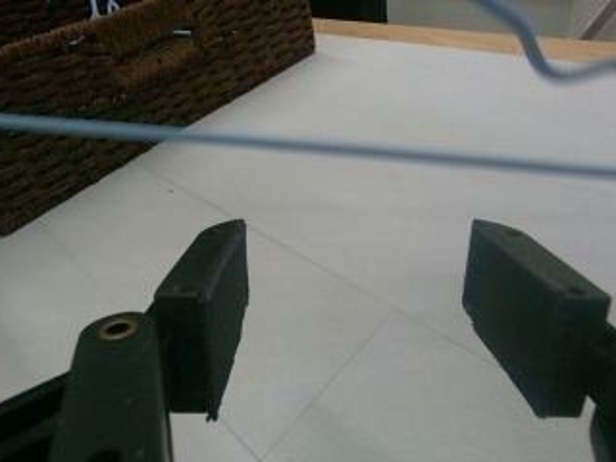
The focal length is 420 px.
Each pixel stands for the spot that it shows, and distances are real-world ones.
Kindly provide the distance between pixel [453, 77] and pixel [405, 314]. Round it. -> about 26 centimeters
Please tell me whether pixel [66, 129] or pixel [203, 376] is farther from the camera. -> pixel [66, 129]
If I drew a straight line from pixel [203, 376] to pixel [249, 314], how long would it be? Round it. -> about 15 centimeters
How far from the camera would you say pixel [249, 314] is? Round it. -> about 23 centimeters
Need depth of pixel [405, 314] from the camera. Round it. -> about 21 centimeters
